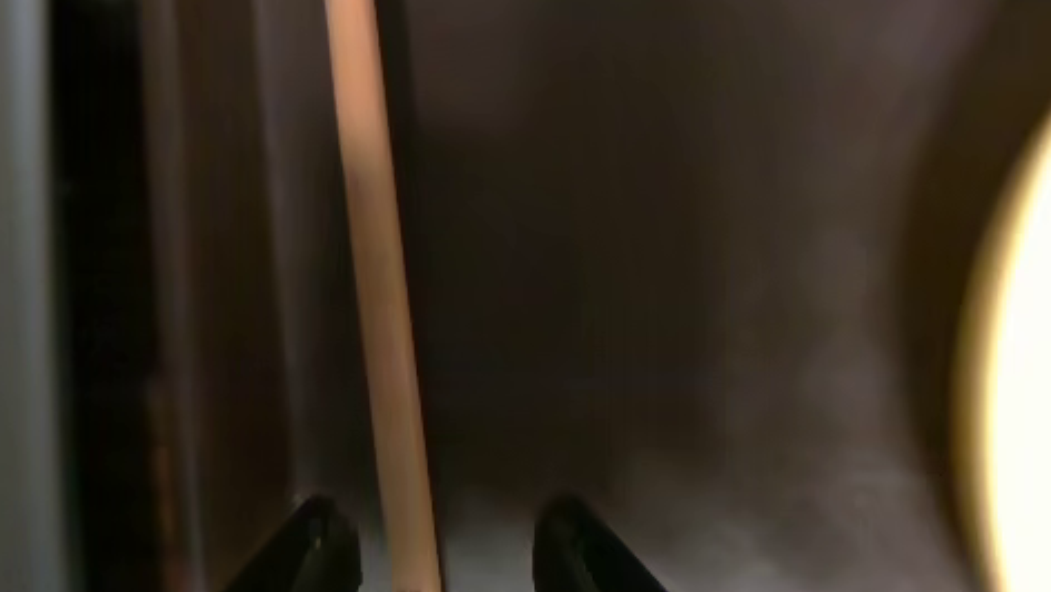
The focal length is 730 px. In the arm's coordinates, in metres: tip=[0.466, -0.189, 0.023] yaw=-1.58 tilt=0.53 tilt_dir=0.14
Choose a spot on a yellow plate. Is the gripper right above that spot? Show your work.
Yellow plate: at (1047, 392)
Going straight down, the gripper lands at: (435, 505)
Error right in the image ≈ 0.090 m
Error up in the image ≈ 0.019 m
Image right, in the arm's axes = (cos(yaw), sin(yaw)) = (cos(-1.58), sin(-1.58)) = (-0.009, -1.000)
Image up, in the arm's axes = (-sin(yaw), cos(yaw)) = (1.000, -0.009)
Move = error right * image right + error up * image up = 0.090 * (-0.009, -1.000) + 0.019 * (1.000, -0.009) = (0.018, -0.090) m
New position = tip + move = (0.466, -0.189) + (0.018, -0.090) = (0.484, -0.279) m
Distance to move = sqrt(0.018^2 + (-0.090)^2) = 0.092 m
Lined up (within 0.02 m)? 0.092 >= 0.02, so no
